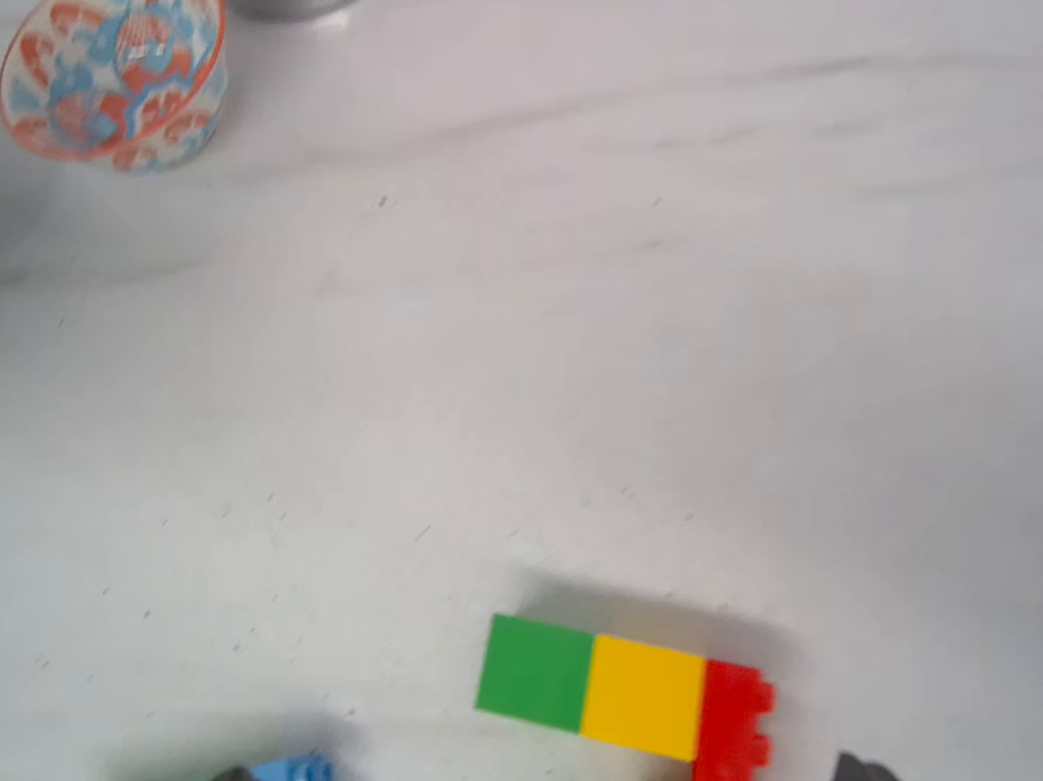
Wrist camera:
i want the yellow cube located at column 643, row 684 where the green brick located at column 536, row 666 is. how far left/right, up/down and forward/back in camera terms? [millimeters] Count left and up and forward as positive. Answer in JSON.

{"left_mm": 37, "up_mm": 3, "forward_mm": 7}

Based on the image, is the green brick located at column 536, row 666 more than 70 mm across? Answer in JSON.

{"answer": false}

Compared with 52 mm, is the yellow cube located at column 643, row 684 narrower? Answer in JSON.

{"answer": true}

